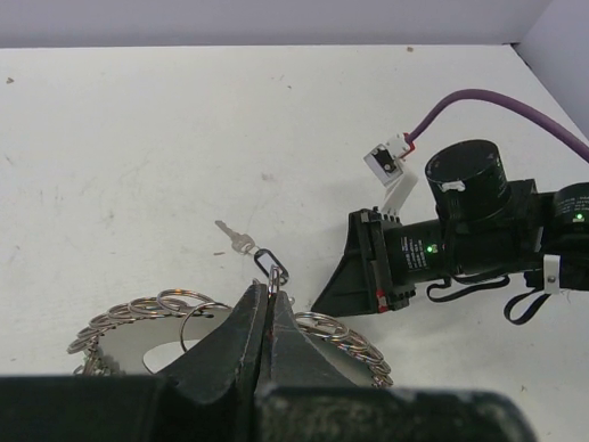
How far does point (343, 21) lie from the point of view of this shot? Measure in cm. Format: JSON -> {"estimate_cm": 74.4}
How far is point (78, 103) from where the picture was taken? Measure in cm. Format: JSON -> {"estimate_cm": 55.5}
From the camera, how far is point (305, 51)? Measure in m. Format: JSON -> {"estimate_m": 0.735}
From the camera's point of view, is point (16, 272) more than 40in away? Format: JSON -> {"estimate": false}
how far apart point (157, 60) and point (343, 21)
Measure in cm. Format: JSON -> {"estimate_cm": 30.9}
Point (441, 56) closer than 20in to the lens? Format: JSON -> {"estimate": false}
